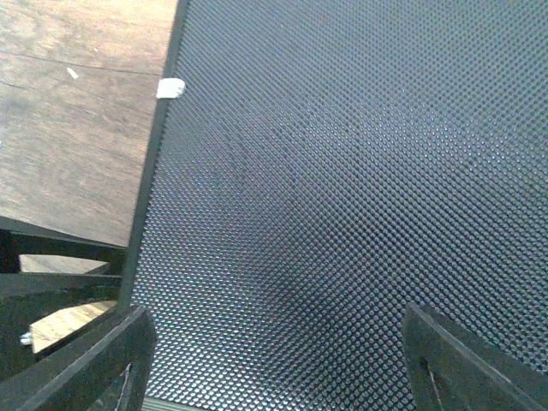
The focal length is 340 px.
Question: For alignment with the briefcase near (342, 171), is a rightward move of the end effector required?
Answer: yep

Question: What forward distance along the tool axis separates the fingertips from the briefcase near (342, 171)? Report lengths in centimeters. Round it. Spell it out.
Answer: six centimetres

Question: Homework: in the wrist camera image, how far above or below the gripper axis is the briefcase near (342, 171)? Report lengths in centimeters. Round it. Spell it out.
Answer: up by three centimetres

